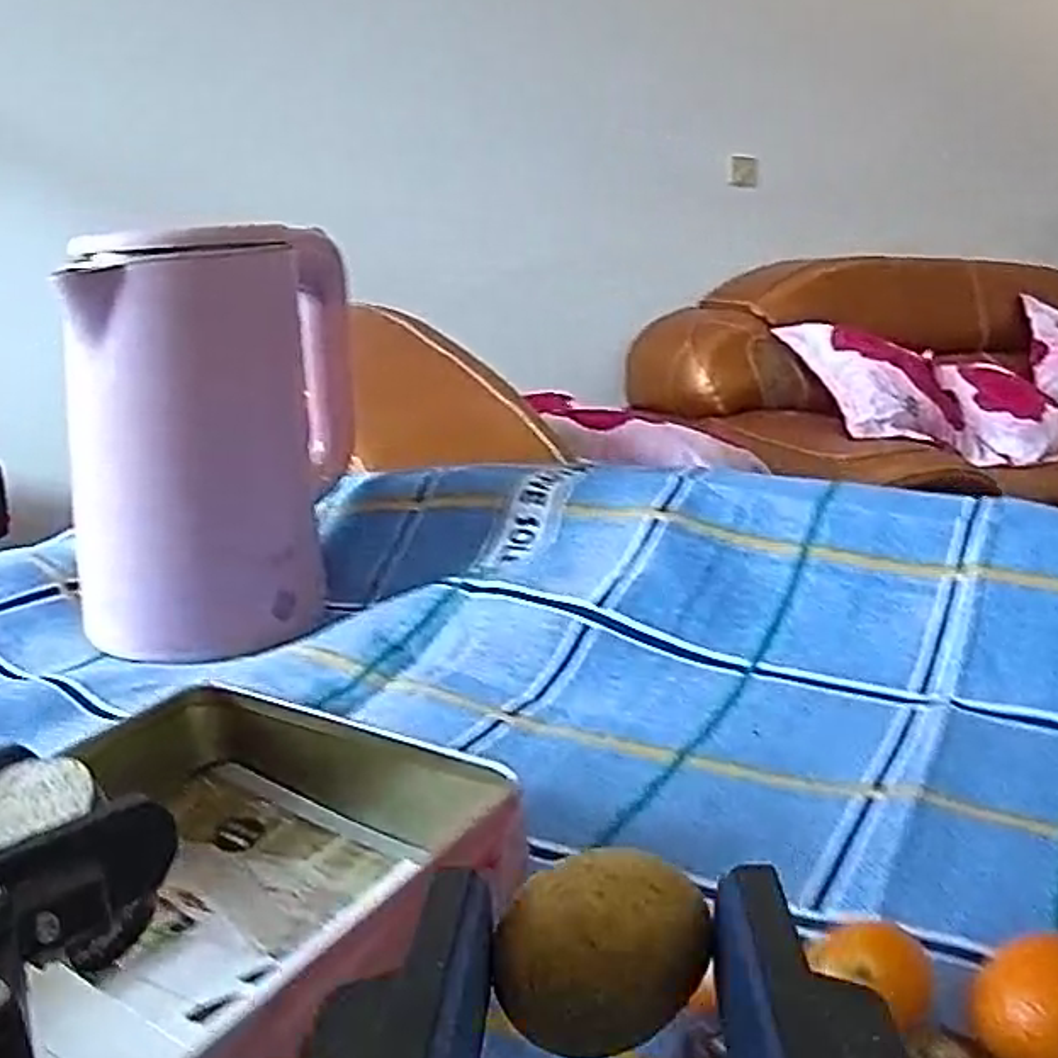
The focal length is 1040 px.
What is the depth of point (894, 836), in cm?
34.0
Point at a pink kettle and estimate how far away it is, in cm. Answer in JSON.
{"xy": [208, 372], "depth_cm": 46.1}
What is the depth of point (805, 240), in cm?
286.7
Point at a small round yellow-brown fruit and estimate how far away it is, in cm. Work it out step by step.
Location: (603, 946)
Opposite edges: (516, 898), (683, 1006)
Size in the image = sqrt((683 - 516)^2 + (1006 - 898)^2) = 199 px
Actual size ≈ 2.3 cm
Distance = focal length * actual size / size in the image = 1040 * 2.3 / 199 = 12.0 cm
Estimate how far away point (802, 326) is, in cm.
248.4
